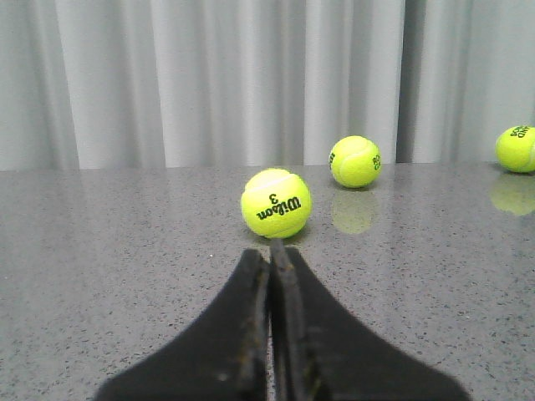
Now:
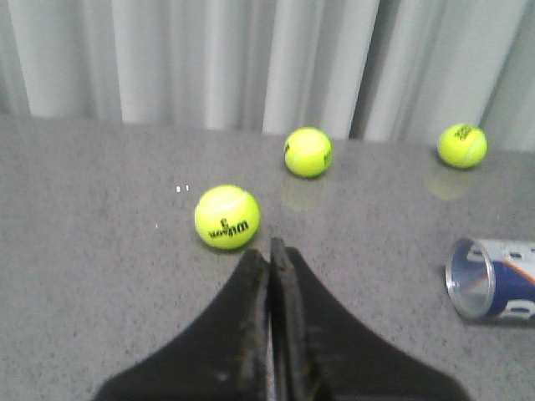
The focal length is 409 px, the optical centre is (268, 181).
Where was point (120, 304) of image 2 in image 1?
[163, 286]
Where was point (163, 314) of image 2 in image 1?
[211, 292]
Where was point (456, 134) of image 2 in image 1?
[513, 133]
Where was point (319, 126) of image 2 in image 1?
hidden
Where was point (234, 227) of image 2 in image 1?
[285, 203]
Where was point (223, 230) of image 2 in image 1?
[273, 206]
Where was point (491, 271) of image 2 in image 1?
out of view
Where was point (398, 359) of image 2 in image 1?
on the gripper
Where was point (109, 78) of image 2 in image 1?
[153, 126]
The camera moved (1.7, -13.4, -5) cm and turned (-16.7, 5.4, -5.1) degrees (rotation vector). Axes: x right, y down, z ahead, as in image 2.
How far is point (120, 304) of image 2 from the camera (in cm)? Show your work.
In image 1: (163, 286)
Lens distortion: small
Corrected for the turn = (163, 286) rotated by (16.7, -5.4, 5.1) degrees = (120, 154)
Parallax in y = 154 − 304 = -150 px
Pixels from centre = 154 − 181 = -27 px
Depth = (focal length × move down − pixels from centre × move ahead) ÷ parallax = (409 × (-13.4) − (-27) × (-5)) ÷ (-150) = (-5480.6 − 135) ÷ (-150) = -5615.6 ÷ (-150) = 37.4 cm
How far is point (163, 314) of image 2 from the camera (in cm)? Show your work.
In image 1: (211, 292)
Lens distortion: small
Corrected for the turn = (211, 292) rotated by (16.7, -5.4, 5.1) degrees = (169, 164)
Parallax in y = 164 − 314 = -150 px
Pixels from centre = 164 − 181 = -17 px
Depth = (focal length × move down − pixels from centre × move ahead) ÷ parallax = (409 × (-13.4) − (-17) × (-5)) ÷ (-150) = (-5480.6 − 85) ÷ (-150) = -5565.6 ÷ (-150) = 37.1 cm
